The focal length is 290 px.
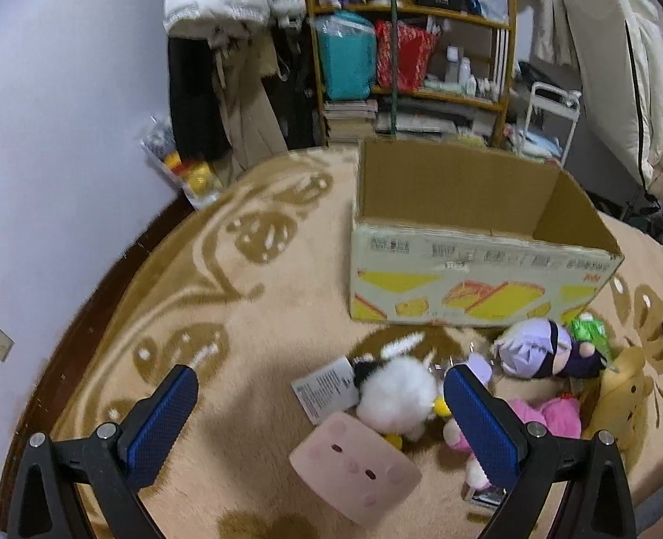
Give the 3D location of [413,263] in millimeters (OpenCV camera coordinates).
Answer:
(55, -5, 189)

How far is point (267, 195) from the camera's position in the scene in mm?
437

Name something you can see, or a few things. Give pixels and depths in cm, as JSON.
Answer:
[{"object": "purple-haired doll", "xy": [537, 352], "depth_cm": 17.3}, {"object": "beige carpet", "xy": [254, 343], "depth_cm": 25.5}, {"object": "open cardboard box", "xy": [476, 239], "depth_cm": 16.4}, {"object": "pink block-shaped plush", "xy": [353, 466], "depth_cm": 13.7}, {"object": "paper tag", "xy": [325, 391], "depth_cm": 22.2}, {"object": "cluttered bookshelf", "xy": [414, 54], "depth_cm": 75.6}]

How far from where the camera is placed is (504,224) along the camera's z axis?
0.318 metres

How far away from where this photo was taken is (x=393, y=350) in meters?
0.243

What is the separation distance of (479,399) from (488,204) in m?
0.288

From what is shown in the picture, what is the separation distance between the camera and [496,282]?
0.637 ft

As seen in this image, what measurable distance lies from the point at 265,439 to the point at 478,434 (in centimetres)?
17.8

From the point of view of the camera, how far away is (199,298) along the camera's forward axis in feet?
0.994

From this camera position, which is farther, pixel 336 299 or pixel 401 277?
pixel 336 299

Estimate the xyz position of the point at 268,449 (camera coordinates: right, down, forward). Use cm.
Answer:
(-4.8, 13.9, 19.0)

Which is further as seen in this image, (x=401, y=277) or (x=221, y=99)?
(x=221, y=99)

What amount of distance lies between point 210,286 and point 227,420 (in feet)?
0.523

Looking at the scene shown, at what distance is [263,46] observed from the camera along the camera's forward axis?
79.0 centimetres

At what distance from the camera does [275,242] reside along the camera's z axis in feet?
1.163

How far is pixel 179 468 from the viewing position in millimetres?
172

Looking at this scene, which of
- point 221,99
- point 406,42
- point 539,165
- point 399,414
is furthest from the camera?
point 221,99

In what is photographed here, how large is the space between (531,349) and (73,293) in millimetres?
1190
